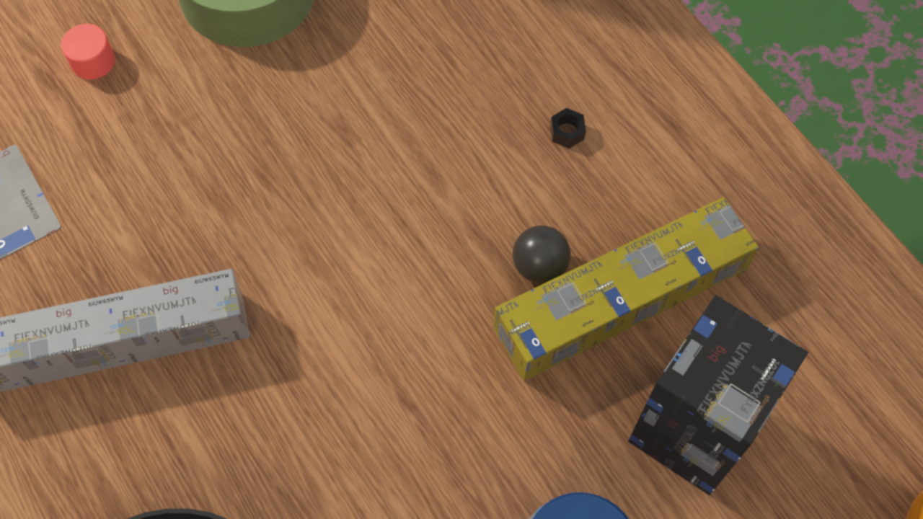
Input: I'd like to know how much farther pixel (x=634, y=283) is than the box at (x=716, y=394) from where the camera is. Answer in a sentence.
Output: Subtracting the depth of the box at (x=716, y=394) from that of pixel (x=634, y=283) gives 12.6 cm.
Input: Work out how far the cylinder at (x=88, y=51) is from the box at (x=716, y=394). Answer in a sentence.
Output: The actual distance between the cylinder at (x=88, y=51) and the box at (x=716, y=394) is close to 55.5 cm.
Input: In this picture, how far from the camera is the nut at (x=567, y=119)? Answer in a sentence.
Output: The nut at (x=567, y=119) lies at roughly 94.5 cm from the camera.
